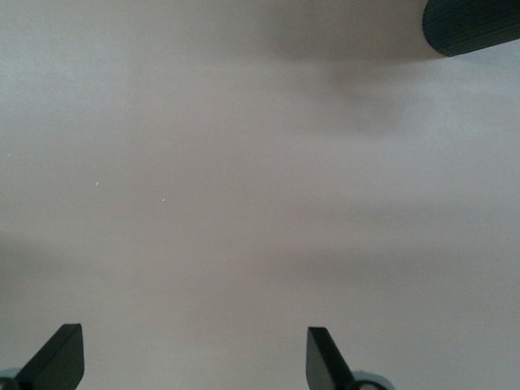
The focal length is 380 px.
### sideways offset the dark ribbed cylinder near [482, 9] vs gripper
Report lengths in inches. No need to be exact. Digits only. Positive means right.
11

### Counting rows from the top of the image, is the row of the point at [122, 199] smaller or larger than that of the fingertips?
smaller

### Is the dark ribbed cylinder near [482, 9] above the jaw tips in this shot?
yes

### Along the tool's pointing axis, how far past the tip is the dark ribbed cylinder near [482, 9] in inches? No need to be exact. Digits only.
10

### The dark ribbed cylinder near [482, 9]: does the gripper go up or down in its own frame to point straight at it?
up

